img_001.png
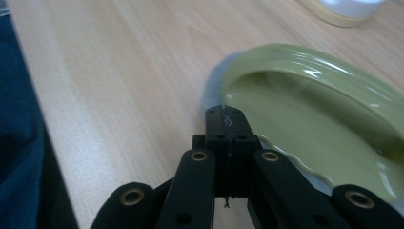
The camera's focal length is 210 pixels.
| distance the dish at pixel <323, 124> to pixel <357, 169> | 35 millimetres |
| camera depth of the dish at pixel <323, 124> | 146 millimetres |
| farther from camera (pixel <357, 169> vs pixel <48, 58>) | Pixel <48, 58> |
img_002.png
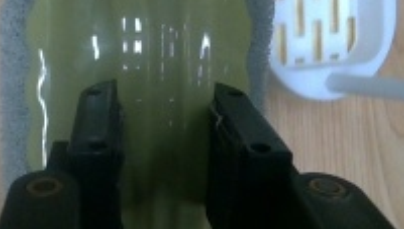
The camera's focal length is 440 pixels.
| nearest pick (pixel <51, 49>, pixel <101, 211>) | Pixel <101, 211> |
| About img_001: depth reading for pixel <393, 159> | 129 millimetres |
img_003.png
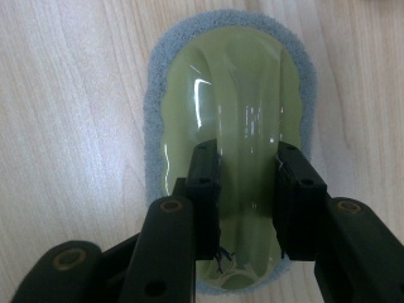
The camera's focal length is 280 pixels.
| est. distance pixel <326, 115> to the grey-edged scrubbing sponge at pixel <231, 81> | 91 millimetres |
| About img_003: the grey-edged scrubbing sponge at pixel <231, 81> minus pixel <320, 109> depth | -64 millimetres |
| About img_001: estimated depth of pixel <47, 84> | 141 millimetres |
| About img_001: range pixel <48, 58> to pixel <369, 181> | 226 millimetres |
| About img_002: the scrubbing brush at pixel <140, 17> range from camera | 92 millimetres |
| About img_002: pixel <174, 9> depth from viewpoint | 94 millimetres |
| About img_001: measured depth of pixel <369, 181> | 118 millimetres |
